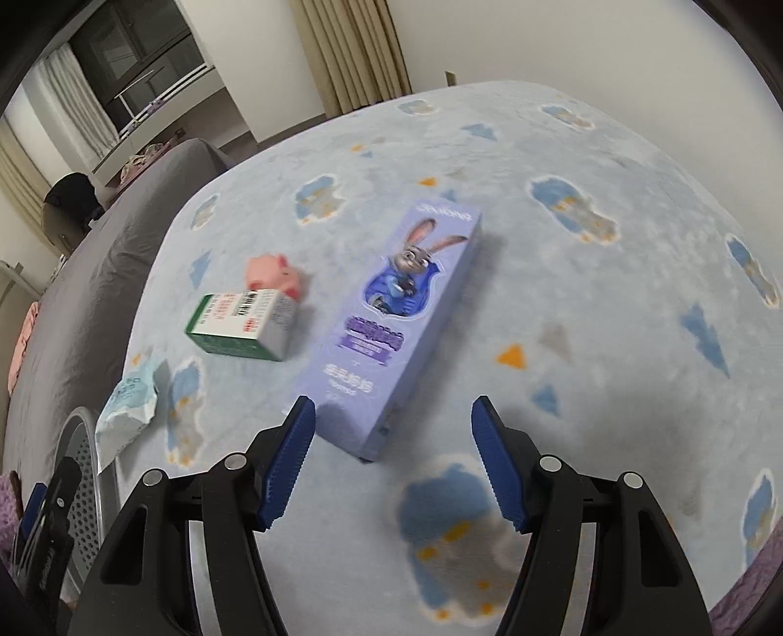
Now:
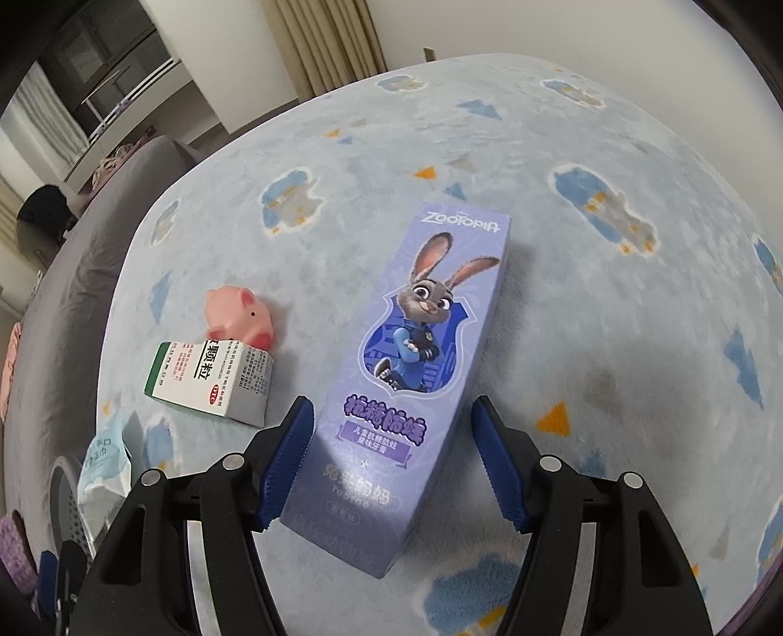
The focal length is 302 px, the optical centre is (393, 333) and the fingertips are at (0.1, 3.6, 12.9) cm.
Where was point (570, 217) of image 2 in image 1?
[540, 215]
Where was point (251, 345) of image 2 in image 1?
[283, 292]
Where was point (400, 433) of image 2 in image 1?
[385, 342]
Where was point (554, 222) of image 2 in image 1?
[525, 218]
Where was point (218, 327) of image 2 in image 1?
[257, 280]
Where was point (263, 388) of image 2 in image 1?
[288, 327]
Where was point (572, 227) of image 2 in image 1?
[540, 222]
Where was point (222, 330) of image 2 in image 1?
[260, 283]
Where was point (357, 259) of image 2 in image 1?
[369, 242]
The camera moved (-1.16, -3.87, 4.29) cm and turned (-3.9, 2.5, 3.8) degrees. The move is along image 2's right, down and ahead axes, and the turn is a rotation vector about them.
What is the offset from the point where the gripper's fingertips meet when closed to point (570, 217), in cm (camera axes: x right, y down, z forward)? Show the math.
In image 1: (540, 215)
Lens distortion: too large to triangulate
Depth by eye ≈ 14.9 cm
Right of the camera ≈ 10.7 cm
Down from the camera ≈ -7.0 cm
Offset = (right, down, depth) - fingertips = (10.7, -7.0, 14.9) - (0.1, 3.6, 12.9) = (10.6, -10.6, 2.0) cm
Is that point where the fingertips would close? no
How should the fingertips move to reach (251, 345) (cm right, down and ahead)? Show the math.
In image 1: (283, 292)
Lens distortion: small
Without the rotation = (283, 292) rotated by (3.9, -2.5, -3.8) degrees = (263, 278)
Parallax in y = 278 - 345 = -67 px
Pixels from centre = 278 - 333 = -55 px
Depth = (focal length × move down - pixels from centre × move ahead) / parallax = (302 × (-3.87) - (-55) × 4.29) / (-67) = (-1168.74 - (-235.95)) / (-67) = -932.79 / (-67) = 13.9 cm
Right of the camera ≈ -7.1 cm
Down from the camera ≈ 0.6 cm
Offset = (right, down, depth) - fingertips = (-7.1, 0.6, 13.9) - (0.1, 3.6, 12.9) = (-7.2, -3.0, 1.0) cm
Is that point where the fingertips would close? no
